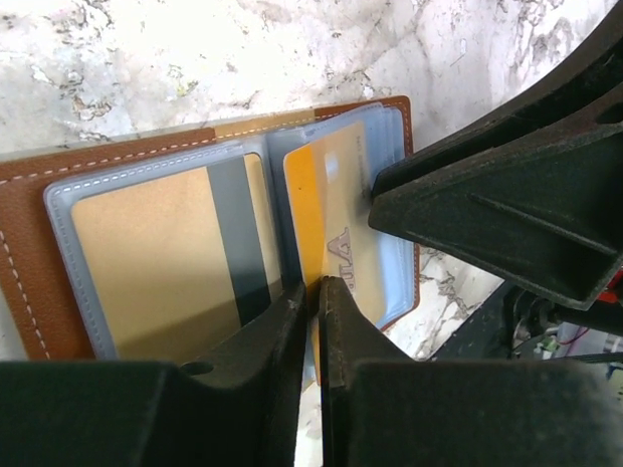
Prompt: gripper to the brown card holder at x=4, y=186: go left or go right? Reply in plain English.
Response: It's left for the brown card holder.

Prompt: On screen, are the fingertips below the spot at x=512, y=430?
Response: No.

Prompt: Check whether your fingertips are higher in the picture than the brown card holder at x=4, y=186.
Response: No.

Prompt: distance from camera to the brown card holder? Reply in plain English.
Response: The brown card holder sits about 8.9 cm away.

